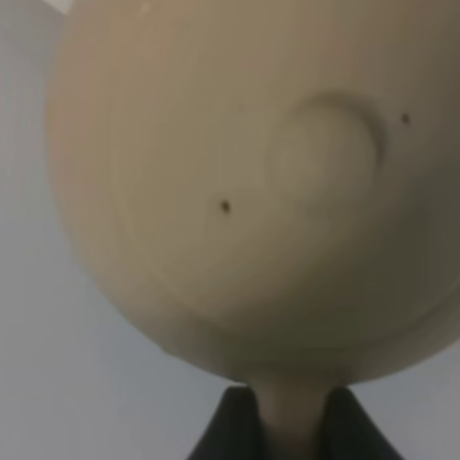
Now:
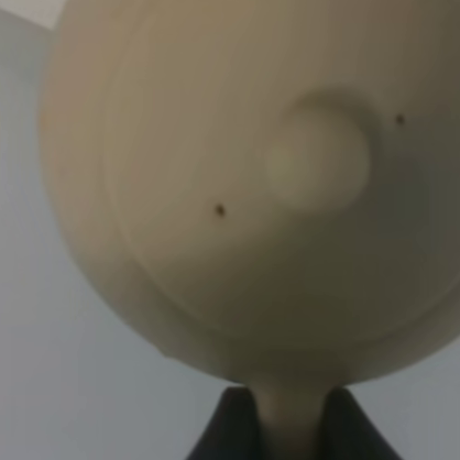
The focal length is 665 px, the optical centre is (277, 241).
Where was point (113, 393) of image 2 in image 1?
[23, 367]
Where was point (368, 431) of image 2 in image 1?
on the gripper
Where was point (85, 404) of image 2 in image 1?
out of view
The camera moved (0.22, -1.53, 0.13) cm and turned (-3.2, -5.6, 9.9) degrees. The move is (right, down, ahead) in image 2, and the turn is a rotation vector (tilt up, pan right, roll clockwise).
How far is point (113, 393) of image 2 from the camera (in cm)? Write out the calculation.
In image 1: (23, 367)
Lens distortion: small
Corrected for the turn = (23, 367) rotated by (3.2, 5.6, -9.9) degrees = (118, 360)
Parallax in y = 360 - 393 = -33 px
Pixels from centre = 360 - 241 = 119 px
Depth = (focal length × move down - pixels from centre × move ahead) / parallax = (665 × (-1.53) - 119 × 0.13) / (-33) = (-1017.45 - 15.47) / (-33) = -1032.92 / (-33) = 31.3 cm
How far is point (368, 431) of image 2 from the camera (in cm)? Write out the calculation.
In image 1: it moves with the camera, so can't triangulate
Depth ≈ 10.0 cm
